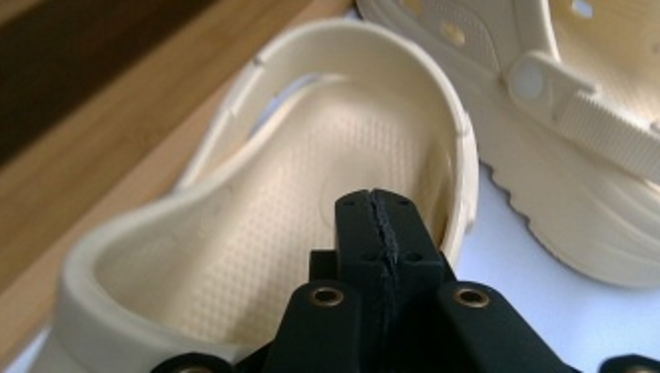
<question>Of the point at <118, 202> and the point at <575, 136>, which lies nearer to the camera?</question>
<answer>the point at <575, 136></answer>
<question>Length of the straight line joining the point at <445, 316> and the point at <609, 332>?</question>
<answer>15.5 centimeters</answer>
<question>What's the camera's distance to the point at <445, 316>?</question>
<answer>6.7 centimeters</answer>
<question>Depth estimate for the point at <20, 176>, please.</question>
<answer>20.5 centimeters</answer>
